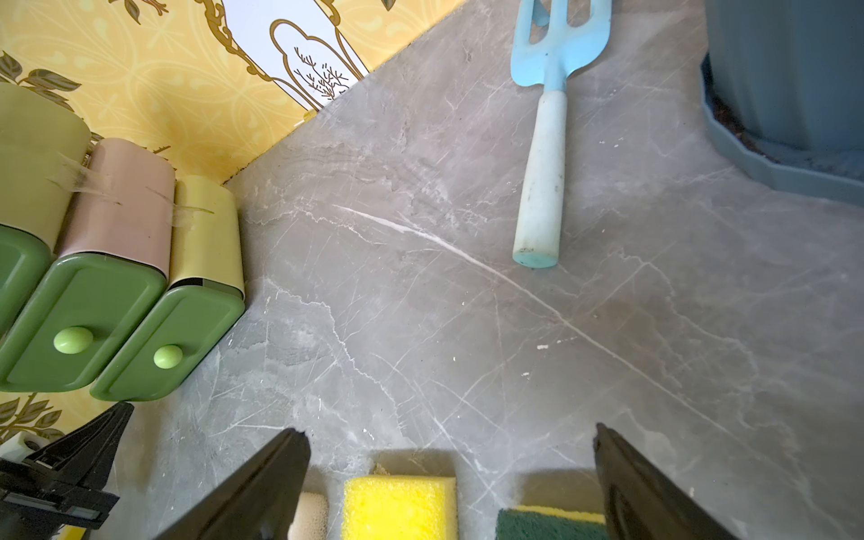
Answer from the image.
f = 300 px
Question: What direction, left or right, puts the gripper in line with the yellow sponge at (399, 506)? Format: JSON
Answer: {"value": "left"}

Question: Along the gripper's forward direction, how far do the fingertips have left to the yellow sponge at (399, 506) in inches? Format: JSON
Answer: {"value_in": 1.4}

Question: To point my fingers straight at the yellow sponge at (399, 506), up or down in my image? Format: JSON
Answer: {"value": "down"}

